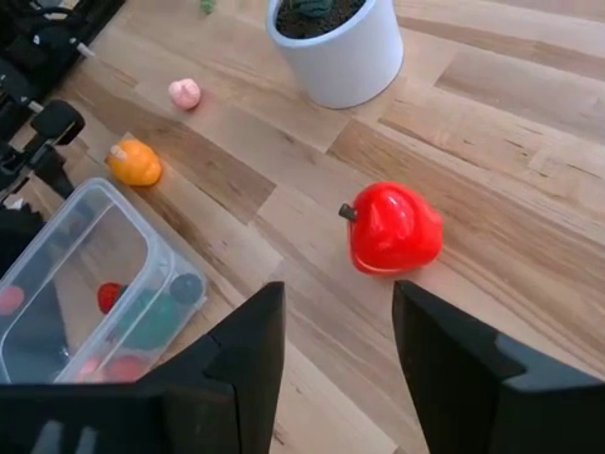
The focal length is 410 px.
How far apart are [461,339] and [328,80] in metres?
0.286

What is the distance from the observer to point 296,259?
31.6cm

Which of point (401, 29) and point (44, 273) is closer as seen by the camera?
point (44, 273)

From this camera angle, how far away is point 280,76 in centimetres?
40.5

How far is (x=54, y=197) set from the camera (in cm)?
49.0

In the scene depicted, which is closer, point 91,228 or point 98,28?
point 91,228

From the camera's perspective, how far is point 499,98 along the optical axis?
11.63 inches

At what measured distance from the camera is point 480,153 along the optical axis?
0.939 ft

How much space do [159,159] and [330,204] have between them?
8.39 inches

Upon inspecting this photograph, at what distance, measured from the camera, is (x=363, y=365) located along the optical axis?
10.40 inches

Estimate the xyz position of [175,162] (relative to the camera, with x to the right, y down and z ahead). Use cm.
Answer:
(-13.0, -6.7, 42.1)

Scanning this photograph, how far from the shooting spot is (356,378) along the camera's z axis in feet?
0.861

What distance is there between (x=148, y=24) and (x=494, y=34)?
17.82 inches

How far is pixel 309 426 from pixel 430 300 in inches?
8.16

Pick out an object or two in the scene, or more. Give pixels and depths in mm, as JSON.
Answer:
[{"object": "red pepper", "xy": [395, 227], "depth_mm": 238}]

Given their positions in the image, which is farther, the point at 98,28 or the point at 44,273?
the point at 98,28

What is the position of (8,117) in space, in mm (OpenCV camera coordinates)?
(-426, -158, 588)

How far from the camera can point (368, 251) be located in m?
0.245
